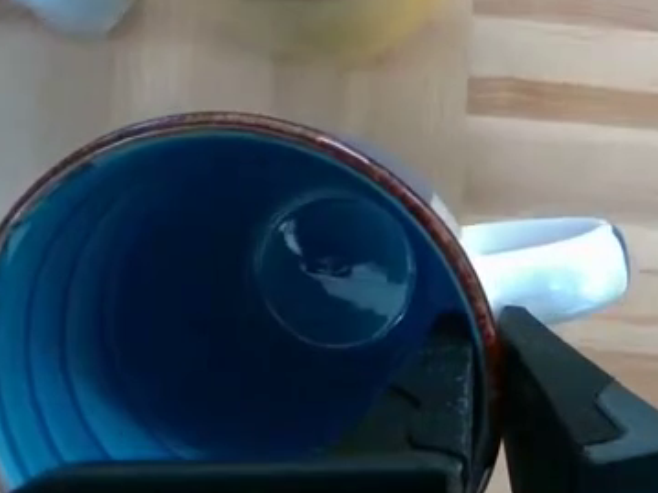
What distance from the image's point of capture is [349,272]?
168 mm

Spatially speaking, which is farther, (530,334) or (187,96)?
(187,96)

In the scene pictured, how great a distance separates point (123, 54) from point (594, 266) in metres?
0.182

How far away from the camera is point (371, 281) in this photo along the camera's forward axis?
0.546 ft

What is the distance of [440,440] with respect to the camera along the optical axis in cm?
6.1

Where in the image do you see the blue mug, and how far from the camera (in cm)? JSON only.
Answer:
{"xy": [224, 316], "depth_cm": 16.2}

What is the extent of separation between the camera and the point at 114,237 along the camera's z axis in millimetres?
132

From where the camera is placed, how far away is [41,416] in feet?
0.386

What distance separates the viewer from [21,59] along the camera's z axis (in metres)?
0.230

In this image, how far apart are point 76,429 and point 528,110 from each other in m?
0.212

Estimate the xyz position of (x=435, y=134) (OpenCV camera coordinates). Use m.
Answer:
(0.039, -0.041, 0.215)

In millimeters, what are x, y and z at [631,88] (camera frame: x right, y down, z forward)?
(135, -71, 248)

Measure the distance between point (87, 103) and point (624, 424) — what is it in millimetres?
217

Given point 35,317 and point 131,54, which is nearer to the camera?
point 35,317

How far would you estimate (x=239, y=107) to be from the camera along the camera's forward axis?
0.222 meters

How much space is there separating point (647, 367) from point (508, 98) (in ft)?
0.456

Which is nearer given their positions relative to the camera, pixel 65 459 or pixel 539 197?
pixel 65 459

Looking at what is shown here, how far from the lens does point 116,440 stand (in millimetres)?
127
